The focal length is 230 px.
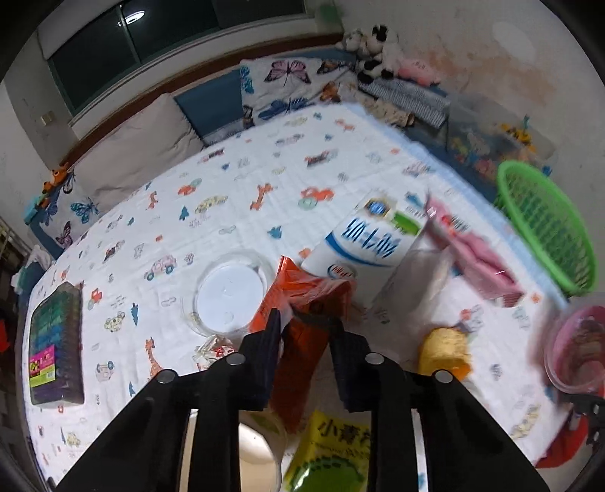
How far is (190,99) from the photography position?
808 millimetres

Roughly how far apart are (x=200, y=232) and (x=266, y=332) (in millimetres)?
224

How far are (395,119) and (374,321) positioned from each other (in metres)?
0.996

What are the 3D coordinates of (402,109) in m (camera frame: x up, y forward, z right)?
(0.681, 0.844, 0.463)

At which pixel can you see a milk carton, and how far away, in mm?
[371, 242], 182 mm

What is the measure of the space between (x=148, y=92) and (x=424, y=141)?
1455 mm

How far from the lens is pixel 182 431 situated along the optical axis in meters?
0.051

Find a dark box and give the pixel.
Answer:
(57, 341)

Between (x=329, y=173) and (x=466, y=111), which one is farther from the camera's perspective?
(x=466, y=111)

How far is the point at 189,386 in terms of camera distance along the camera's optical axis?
0.068m

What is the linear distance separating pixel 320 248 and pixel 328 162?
182mm

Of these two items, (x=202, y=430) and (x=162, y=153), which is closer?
(x=202, y=430)

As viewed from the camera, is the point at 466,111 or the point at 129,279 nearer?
the point at 129,279

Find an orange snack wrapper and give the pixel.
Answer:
(303, 288)

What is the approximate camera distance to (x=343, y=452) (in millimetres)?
102

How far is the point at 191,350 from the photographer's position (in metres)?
0.198

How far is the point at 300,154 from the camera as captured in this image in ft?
1.099

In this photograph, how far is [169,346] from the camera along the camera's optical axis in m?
0.203

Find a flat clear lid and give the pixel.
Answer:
(229, 295)

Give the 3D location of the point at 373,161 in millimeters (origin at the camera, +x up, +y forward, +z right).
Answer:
(137, 302, 102)

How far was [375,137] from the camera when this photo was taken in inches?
13.33
